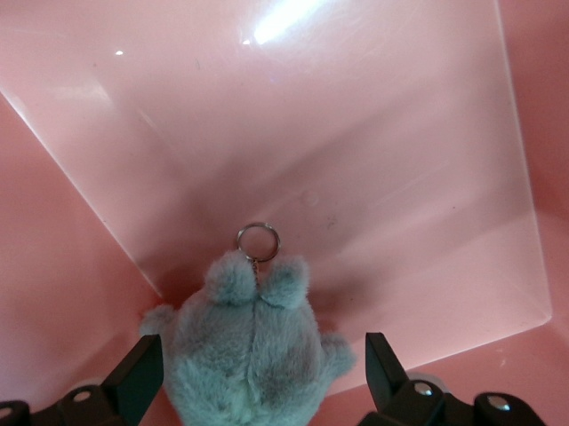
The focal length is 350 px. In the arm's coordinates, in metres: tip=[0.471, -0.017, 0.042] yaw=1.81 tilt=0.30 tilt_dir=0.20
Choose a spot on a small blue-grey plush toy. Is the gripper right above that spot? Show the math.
Small blue-grey plush toy: at (250, 361)
Going straight down, the gripper lands at: (263, 339)
Error right in the picture ≈ -0.005 m
Error up in the picture ≈ 0.001 m
Picture right, in the arm's axes = (cos(yaw), sin(yaw)) = (cos(1.81), sin(1.81)) = (-0.237, 0.972)
Picture up, in the arm's axes = (-sin(yaw), cos(yaw)) = (-0.972, -0.237)
Move = error right · picture right + error up · picture up = -0.005 · (-0.237, 0.972) + 0.001 · (-0.972, -0.237) = (0.000, -0.005) m
New position = tip + move = (0.471, -0.017) + (0.000, -0.005) = (0.471, -0.022) m
Distance to move = √(0.000² + (-0.005)²) = 0.005 m
Lined up (within 0.02 m)? 0.005 < 0.02, so yes
